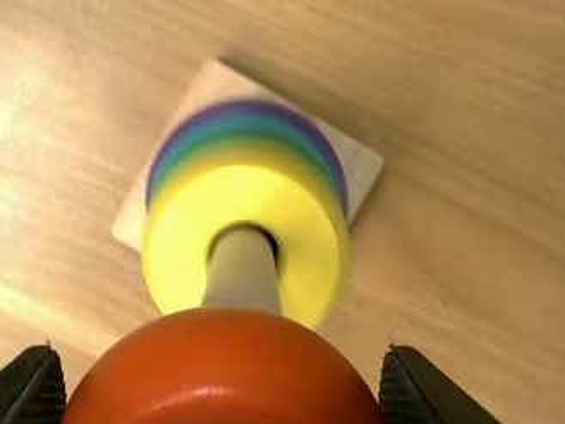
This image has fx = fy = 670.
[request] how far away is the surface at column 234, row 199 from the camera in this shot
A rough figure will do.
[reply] Approximately 17 cm
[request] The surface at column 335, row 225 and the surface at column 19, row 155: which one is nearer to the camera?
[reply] The surface at column 335, row 225
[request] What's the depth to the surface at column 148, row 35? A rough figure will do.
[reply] Approximately 28 cm
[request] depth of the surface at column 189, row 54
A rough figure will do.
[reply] Approximately 28 cm
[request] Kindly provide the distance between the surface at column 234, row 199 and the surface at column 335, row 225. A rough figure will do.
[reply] Approximately 3 cm
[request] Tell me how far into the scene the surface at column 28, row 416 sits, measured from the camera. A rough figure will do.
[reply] Approximately 8 cm
